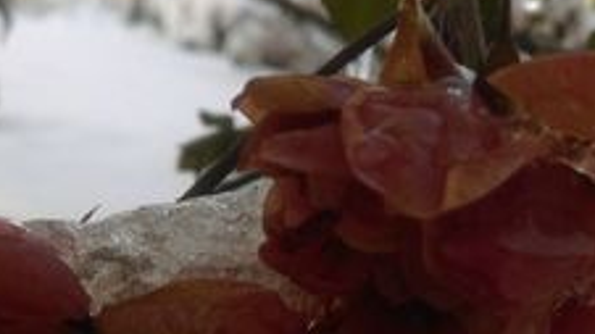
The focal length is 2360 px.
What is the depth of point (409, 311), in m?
0.32
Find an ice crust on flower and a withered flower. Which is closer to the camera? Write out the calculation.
Ice crust on flower: at (167, 245), depth ~ 36.0 cm
Withered flower: at (472, 243), depth ~ 30.1 cm
Compare the depths: 30.1 < 36.0
Closer: withered flower
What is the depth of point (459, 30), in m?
0.36
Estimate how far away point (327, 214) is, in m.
0.31
